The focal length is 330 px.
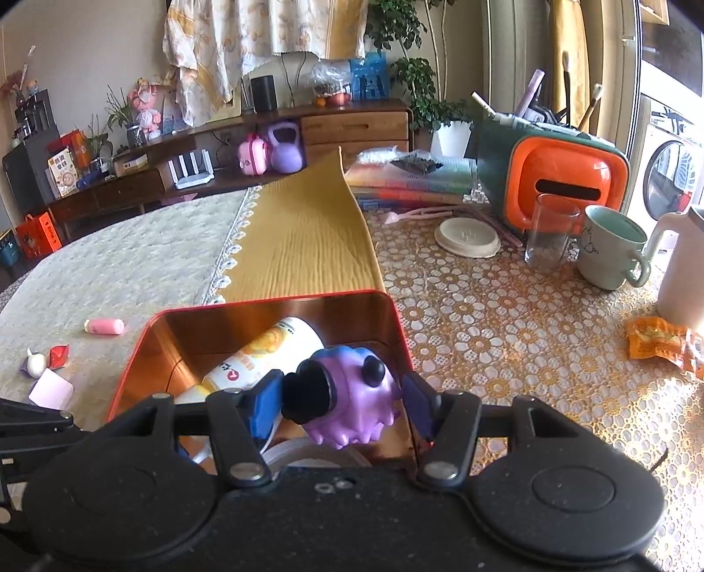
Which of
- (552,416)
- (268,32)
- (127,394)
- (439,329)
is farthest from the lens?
(268,32)

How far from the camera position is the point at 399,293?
1.052 feet

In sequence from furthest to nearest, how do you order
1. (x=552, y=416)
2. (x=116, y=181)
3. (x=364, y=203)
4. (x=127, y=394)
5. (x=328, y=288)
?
(x=116, y=181) > (x=364, y=203) > (x=328, y=288) > (x=127, y=394) > (x=552, y=416)

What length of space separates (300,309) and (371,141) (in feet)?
4.641

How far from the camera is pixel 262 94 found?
1.492 m

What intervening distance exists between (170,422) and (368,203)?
1.392 feet

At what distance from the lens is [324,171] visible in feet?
1.628

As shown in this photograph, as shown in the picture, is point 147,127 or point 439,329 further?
point 147,127

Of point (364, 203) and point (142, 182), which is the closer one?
point (364, 203)

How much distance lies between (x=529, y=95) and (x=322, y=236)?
1.117 feet

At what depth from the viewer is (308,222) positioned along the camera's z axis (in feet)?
1.454

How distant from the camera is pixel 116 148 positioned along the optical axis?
5.508 feet

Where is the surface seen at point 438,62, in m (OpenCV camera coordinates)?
(0.452, -1.169, 1.252)

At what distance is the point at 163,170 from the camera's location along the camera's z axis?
154.6cm

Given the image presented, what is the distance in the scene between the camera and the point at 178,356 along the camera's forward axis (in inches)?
9.60

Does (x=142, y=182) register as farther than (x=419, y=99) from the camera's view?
Yes

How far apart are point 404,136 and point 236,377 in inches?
58.72

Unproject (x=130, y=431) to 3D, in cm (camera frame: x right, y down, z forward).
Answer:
(-5.6, 3.4, 6.7)

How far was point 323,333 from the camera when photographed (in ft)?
0.790

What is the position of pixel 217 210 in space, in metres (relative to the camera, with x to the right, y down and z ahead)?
(-0.219, -0.154, 0.514)

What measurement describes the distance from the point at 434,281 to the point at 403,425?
170 millimetres

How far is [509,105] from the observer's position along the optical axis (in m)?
1.180

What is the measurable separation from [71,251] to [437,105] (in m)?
1.531
